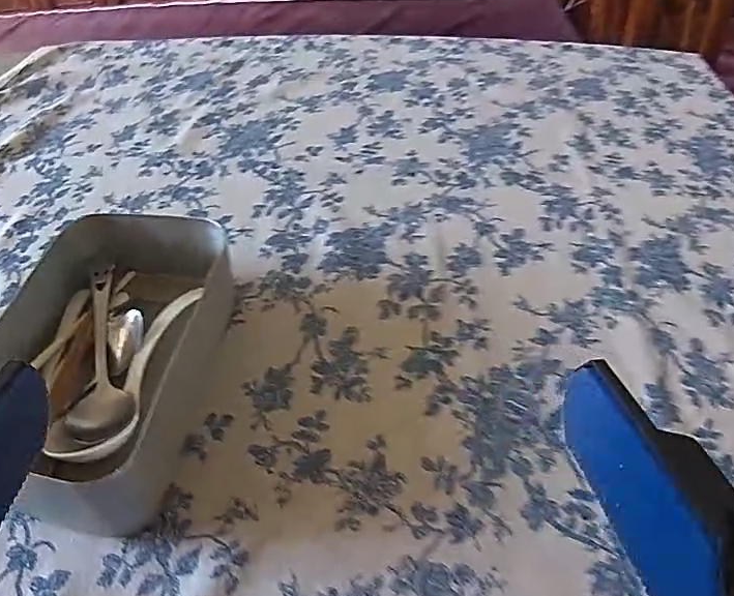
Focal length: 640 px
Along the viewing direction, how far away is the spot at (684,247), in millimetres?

It's roughly 457 mm from the lens.

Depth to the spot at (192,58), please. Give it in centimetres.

It's about 77.2 cm away.

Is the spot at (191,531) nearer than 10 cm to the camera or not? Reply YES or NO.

NO

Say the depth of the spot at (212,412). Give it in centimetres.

Roughly 36.0 cm.

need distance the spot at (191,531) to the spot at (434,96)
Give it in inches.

Around 20.2 in, point to point.

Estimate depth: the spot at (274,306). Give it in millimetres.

Approximately 427 mm.

